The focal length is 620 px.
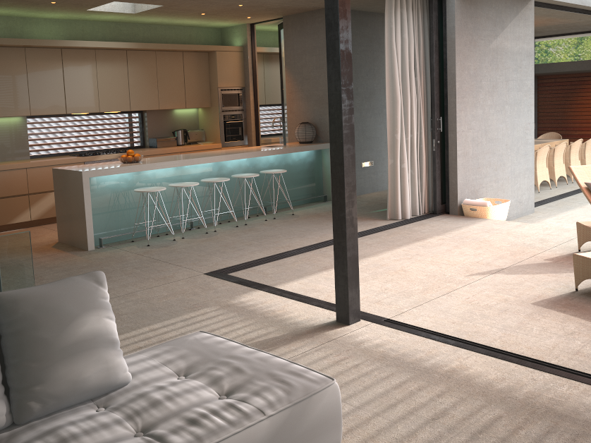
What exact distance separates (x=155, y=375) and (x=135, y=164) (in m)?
4.90

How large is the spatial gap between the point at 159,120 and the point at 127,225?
3463 millimetres

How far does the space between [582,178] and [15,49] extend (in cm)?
722

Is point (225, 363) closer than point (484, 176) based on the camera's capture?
Yes

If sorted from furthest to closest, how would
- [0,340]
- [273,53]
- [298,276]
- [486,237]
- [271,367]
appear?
[273,53]
[486,237]
[298,276]
[271,367]
[0,340]

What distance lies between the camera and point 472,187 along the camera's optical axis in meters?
8.46

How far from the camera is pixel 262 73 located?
11408 mm

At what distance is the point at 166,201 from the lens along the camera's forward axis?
7.81 m

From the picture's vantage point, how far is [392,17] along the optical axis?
24.8 feet

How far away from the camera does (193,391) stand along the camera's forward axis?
8.47ft

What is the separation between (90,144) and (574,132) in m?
15.4

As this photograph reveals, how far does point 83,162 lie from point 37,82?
1.29m

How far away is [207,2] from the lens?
8.21 metres

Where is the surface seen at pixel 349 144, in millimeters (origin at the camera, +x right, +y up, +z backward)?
(364, 518, -4199)

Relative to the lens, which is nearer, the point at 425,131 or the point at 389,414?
the point at 389,414

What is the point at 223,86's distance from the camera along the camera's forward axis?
34.5 ft

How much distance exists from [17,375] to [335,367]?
1.87 meters

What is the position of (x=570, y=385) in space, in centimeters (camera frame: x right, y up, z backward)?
(145, -86, -341)

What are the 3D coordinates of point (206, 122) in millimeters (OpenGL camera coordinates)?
(-1558, 1742, -10829)

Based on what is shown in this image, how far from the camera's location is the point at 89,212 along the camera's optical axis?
692cm

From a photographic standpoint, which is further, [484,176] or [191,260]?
[484,176]

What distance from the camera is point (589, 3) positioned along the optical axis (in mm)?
10596

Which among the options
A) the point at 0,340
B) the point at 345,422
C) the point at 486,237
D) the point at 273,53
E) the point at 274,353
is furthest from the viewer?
the point at 273,53
